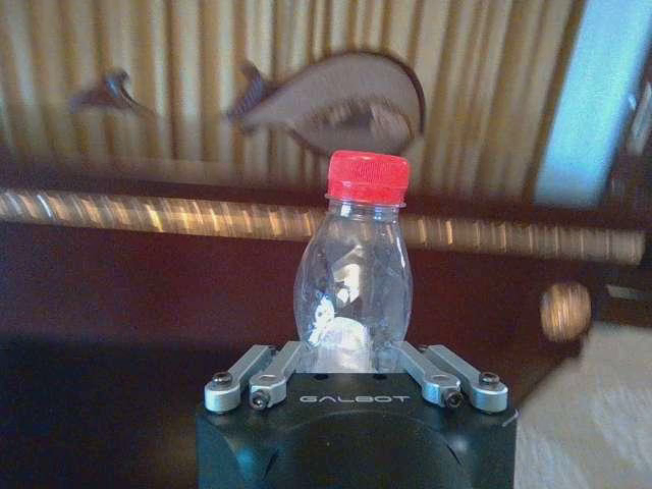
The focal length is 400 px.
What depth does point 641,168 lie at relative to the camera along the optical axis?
5.037 ft

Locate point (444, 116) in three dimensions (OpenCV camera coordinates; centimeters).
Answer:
(73.7, -78.3, 236.6)

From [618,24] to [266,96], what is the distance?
148.2cm

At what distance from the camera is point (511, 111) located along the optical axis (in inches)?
93.10

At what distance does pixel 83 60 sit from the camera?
2128 mm

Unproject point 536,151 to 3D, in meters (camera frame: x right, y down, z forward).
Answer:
(1.303, -0.585, 2.395)

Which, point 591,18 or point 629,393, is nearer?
point 629,393

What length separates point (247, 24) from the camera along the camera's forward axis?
6.900ft

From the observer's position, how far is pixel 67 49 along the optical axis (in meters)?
2.105

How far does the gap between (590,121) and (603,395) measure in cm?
114.9

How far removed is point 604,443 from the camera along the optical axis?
43.89 inches

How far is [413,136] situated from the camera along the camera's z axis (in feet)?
5.337

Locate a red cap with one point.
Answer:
[367,176]

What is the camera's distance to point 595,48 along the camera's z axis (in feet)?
5.677

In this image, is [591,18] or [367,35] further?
[367,35]

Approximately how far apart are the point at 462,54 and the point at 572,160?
89.3 cm

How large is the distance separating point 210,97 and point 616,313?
7.474 ft

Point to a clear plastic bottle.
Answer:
(354, 276)

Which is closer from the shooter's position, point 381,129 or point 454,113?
point 381,129
